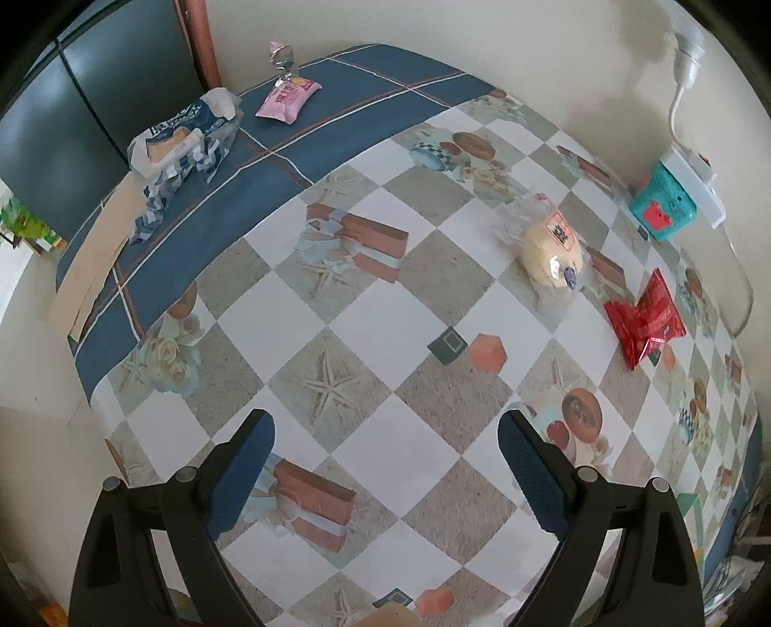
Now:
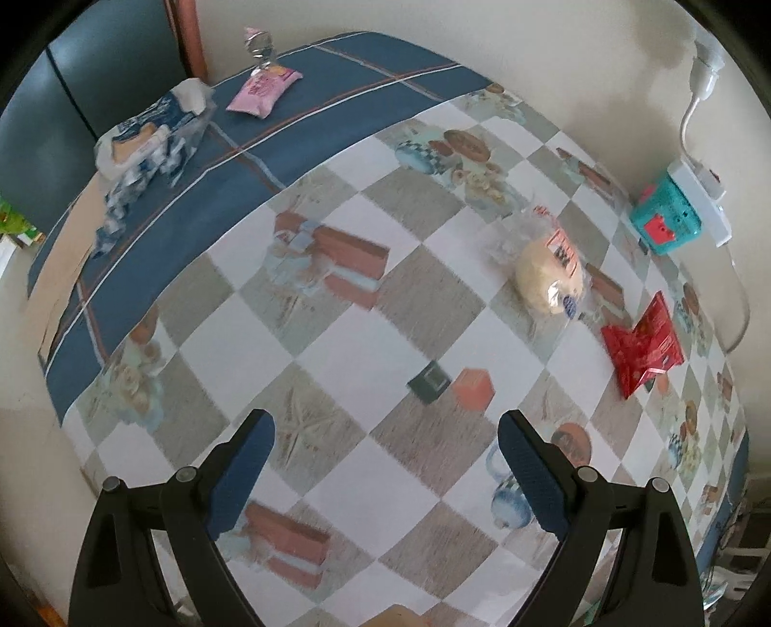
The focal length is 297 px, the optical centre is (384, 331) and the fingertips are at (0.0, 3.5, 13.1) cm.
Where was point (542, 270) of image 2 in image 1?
[543, 246]
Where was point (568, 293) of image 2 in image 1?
[567, 265]
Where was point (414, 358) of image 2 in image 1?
[433, 324]
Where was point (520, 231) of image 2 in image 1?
[522, 215]
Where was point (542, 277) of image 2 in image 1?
[544, 253]
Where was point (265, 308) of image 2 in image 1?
[299, 283]
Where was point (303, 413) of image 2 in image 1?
[334, 373]
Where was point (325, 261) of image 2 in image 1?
[353, 243]
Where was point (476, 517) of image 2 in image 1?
[495, 477]
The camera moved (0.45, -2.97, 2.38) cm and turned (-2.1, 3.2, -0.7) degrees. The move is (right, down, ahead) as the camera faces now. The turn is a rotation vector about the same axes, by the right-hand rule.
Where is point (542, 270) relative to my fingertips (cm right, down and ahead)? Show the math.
In image 1: (543, 246)
Lens distortion: too large to triangulate
Depth ≈ 17.8 cm
Right of the camera ≈ 10.8 cm
Down from the camera ≈ -4.2 cm
From the fingertips = (right, down, depth) − fingertips = (10.8, -4.2, 17.8) − (0.0, 3.5, 13.1) = (10.8, -7.7, 4.7) cm
Between the fingers? no
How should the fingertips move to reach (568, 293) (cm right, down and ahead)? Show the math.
In image 1: (567, 265)
Lens distortion: too large to triangulate
Depth ≈ 17.6 cm
Right of the camera ≈ 12.8 cm
Down from the camera ≈ -2.7 cm
From the fingertips = (right, down, depth) − fingertips = (12.8, -2.7, 17.6) − (0.0, 3.5, 13.1) = (12.8, -6.2, 4.5) cm
Between the fingers? no
